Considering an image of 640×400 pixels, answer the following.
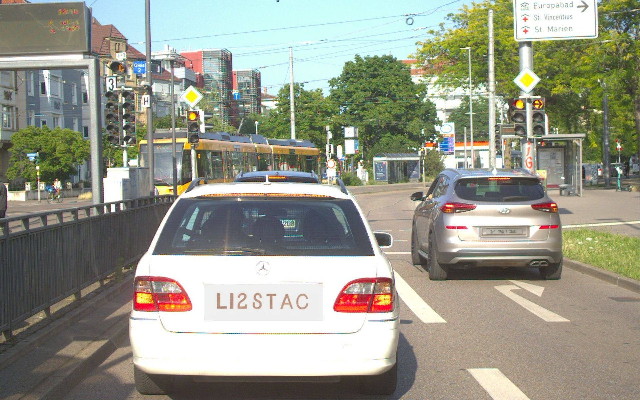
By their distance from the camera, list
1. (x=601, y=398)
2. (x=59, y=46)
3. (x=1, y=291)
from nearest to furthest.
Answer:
(x=601, y=398)
(x=1, y=291)
(x=59, y=46)

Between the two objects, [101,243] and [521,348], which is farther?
[101,243]

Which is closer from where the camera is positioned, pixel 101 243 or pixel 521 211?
pixel 101 243

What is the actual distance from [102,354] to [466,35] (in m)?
66.6

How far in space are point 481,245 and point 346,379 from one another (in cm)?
928

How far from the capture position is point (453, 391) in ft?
27.0

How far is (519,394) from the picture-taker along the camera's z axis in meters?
8.09

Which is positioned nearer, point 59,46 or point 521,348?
point 521,348

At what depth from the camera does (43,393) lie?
24.1 ft

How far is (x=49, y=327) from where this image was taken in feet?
32.4

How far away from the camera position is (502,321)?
1213 cm

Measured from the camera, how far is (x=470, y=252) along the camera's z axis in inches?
623

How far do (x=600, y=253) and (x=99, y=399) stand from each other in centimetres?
1385

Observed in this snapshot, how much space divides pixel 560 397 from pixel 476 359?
1.73 metres

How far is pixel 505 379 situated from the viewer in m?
8.66

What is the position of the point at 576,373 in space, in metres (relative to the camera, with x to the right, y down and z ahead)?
(2.03, 1.38, 8.95)

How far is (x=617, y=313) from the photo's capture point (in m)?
12.8

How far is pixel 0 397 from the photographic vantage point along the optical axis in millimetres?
7194

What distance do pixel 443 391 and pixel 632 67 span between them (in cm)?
5042

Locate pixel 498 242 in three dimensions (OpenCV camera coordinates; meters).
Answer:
(2.49, 0.63, 15.78)

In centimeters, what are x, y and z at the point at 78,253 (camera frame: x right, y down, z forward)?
(-241, 58, 1154)

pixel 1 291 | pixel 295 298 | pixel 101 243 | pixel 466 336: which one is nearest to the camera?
pixel 295 298

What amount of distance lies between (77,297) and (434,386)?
452cm
